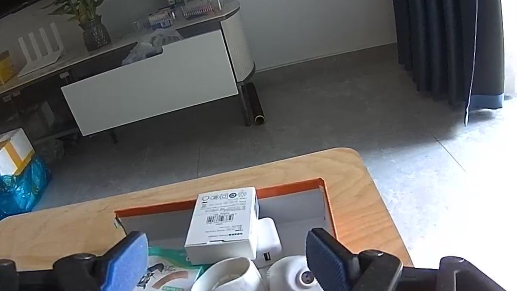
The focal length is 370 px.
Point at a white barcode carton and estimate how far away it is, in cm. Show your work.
Position in the image: (222, 231)
Endpoints: (188, 229), (256, 222)
Span in pixels = sqrt((256 - 188)**2 + (229 - 222)**2) = 68 px
True span ~ 5.7 cm
Distance = focal length * true span / span in pixels = 370 * 5.7 / 68 = 31.0 cm
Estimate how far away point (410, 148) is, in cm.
99.1
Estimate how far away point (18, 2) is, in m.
1.342
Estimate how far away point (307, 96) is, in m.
1.444
